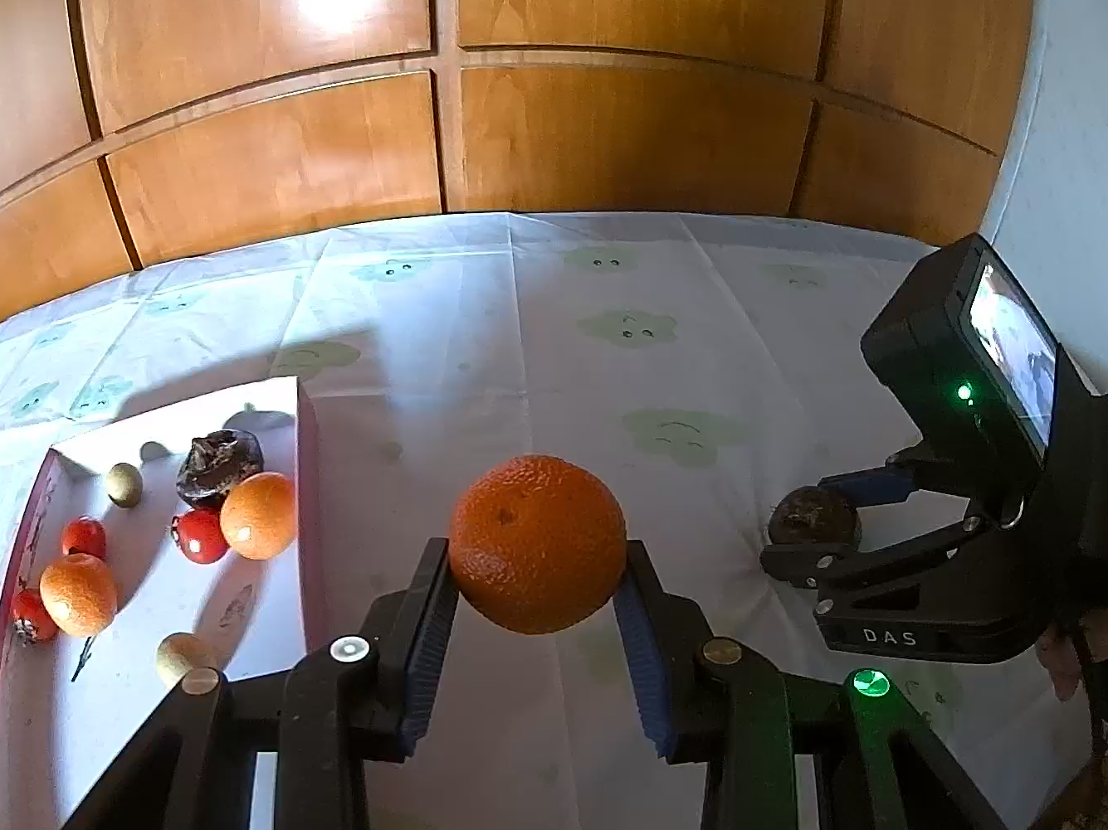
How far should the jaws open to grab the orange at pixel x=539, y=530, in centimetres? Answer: Around 3.7cm
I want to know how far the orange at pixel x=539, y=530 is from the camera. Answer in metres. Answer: Around 0.097m
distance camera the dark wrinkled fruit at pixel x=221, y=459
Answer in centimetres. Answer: Around 20.6cm
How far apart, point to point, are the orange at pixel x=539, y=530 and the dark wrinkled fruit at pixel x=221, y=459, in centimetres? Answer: Around 18.2cm
